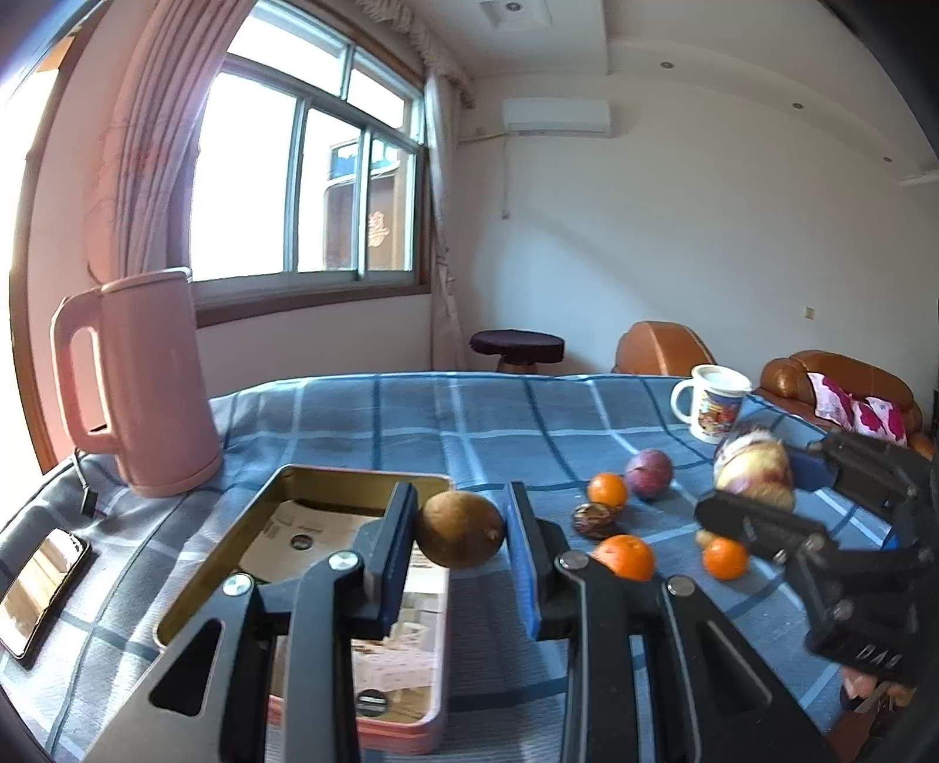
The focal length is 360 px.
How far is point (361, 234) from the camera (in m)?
1.713
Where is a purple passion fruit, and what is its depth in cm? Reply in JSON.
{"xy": [649, 473], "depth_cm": 30.3}
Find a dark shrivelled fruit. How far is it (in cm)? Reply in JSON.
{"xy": [594, 520], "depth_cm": 26.6}
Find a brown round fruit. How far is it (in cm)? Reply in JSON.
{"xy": [459, 530], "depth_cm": 10.1}
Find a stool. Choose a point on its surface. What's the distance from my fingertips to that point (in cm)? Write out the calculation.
Where the fingertips would meet: at (458, 495), depth ≈ 13.1 cm
Stool: at (517, 347), depth ≈ 210.0 cm
Forward = object depth − fingertip depth = 210.0 − 13.1 = 196.9 cm
Right of the fingertips ≈ 34.8 cm
Down from the fingertips ≈ -35.9 cm
Total distance = √(forward² + right² + down²) = √(196.9² + 34.8² + (-35.9)²) = 203.1 cm
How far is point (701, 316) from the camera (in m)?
2.085
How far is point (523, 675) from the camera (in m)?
0.152
